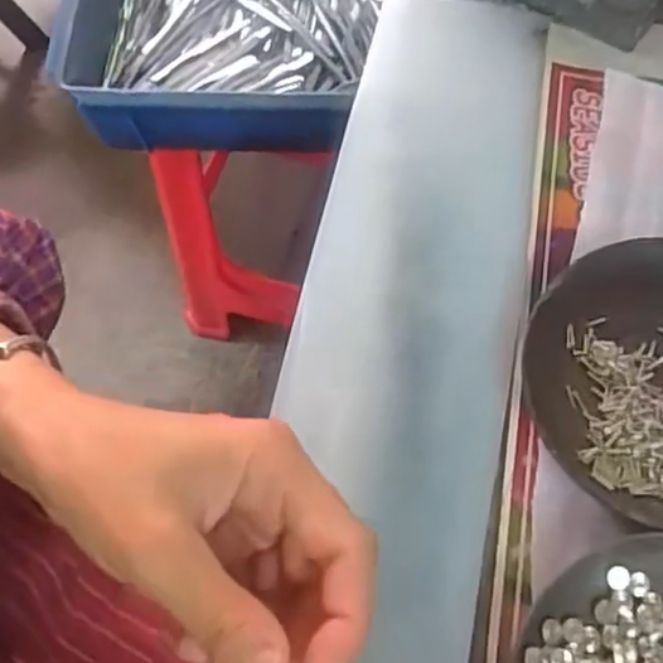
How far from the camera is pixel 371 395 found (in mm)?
319

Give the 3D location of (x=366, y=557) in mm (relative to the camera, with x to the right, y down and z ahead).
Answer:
(11, 68, 248)

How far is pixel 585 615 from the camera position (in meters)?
0.277

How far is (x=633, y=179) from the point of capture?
0.343 m

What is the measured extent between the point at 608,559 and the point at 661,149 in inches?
7.35

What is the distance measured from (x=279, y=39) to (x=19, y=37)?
2.596ft

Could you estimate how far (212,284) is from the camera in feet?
2.800

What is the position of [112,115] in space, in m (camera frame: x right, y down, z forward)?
(-0.142, -0.143, 0.515)

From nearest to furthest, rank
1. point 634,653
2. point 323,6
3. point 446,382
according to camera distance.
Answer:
1. point 634,653
2. point 446,382
3. point 323,6

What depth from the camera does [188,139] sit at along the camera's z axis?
55.1 centimetres

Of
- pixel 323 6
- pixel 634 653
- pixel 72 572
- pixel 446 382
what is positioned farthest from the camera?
pixel 323 6

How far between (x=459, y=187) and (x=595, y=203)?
63 millimetres

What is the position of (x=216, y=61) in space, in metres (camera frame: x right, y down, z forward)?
(-0.083, -0.198, 0.562)

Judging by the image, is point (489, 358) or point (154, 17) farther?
point (154, 17)

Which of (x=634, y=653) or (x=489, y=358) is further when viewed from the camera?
(x=489, y=358)

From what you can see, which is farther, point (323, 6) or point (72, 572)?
point (323, 6)

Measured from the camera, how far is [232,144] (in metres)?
0.552

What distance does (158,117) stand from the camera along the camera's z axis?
1.692 feet

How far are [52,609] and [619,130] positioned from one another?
0.330 m

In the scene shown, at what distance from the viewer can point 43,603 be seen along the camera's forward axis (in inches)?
14.01

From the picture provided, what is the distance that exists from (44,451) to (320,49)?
1.300 ft

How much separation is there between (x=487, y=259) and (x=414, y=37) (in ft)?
0.449

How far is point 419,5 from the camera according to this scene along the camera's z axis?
40.3cm
